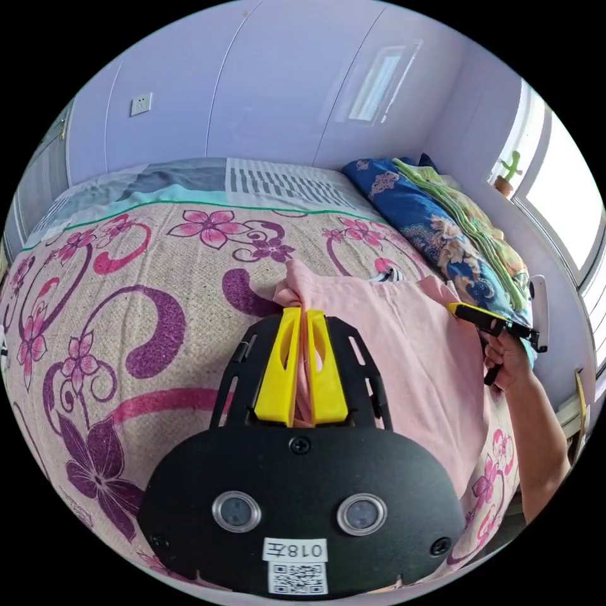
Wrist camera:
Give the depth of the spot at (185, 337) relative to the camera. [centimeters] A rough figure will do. About 17 cm from the camera.
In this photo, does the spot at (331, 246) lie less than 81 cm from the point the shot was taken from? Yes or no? yes
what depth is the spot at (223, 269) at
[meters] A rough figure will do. Its depth is about 0.24 m.
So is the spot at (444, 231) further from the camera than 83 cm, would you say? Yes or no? no
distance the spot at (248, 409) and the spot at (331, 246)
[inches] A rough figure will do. Just about 14 in.
